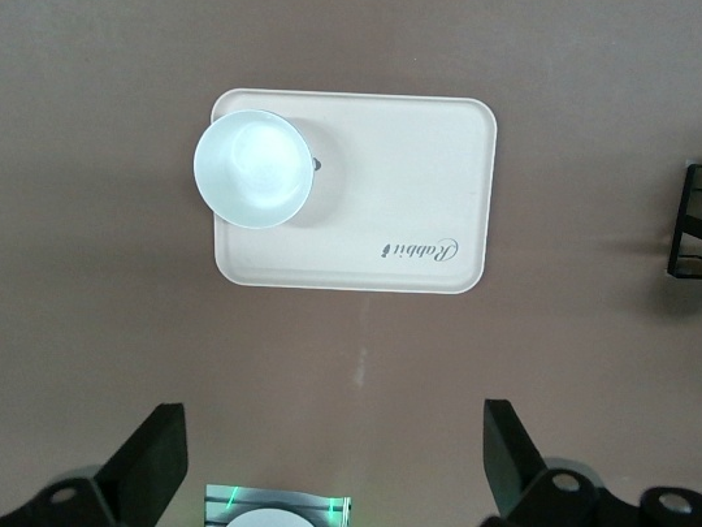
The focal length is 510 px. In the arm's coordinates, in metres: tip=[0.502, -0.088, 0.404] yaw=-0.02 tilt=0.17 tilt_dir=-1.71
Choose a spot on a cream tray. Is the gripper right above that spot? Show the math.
Cream tray: pixel (391, 182)
Going straight down, the gripper lands at: (367, 183)
Offset right in the picture ≈ 0.027 m
Offset up in the picture ≈ 0.001 m
Picture right, in the arm's axes = (cos(yaw), sin(yaw)) = (cos(-0.02), sin(-0.02)) = (1.000, -0.020)
Picture up, in the arm's axes = (-sin(yaw), cos(yaw)) = (0.020, 1.000)
Move = offset right · picture right + offset up · picture up = 0.027 · (1.000, -0.020) + 0.001 · (0.020, 1.000) = (0.027, 0.000) m
New position = tip + move = (0.502, -0.088) + (0.027, 0.000) = (0.529, -0.088) m
Distance to move = √(0.027² + 0.000²) = 0.027 m
Lined up (within 0.02 m)? 0.027 ≥ 0.02, so no
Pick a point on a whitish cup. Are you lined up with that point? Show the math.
Whitish cup: pixel (252, 171)
Going straight down, the gripper lands at: (367, 183)
Offset right in the picture ≈ -0.123 m
Offset up in the picture ≈ 0.019 m
Picture right, in the arm's axes = (cos(yaw), sin(yaw)) = (cos(-0.02), sin(-0.02)) = (1.000, -0.020)
Picture up, in the arm's axes = (-sin(yaw), cos(yaw)) = (0.020, 1.000)
Move = offset right · picture right + offset up · picture up = -0.123 · (1.000, -0.020) + 0.019 · (0.020, 1.000) = (-0.123, 0.021) m
New position = tip + move = (0.502, -0.088) + (-0.123, 0.021) = (0.379, -0.067) m
Distance to move = √((-0.123)² + 0.021²) = 0.125 m
Lined up (within 0.02 m)? 0.125 ≥ 0.02, so no
